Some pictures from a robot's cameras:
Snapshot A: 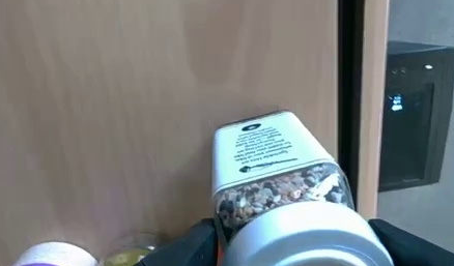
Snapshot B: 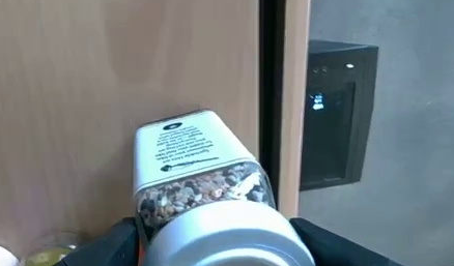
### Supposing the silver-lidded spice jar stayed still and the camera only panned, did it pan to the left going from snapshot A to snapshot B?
No.

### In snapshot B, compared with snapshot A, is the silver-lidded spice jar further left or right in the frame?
Left.

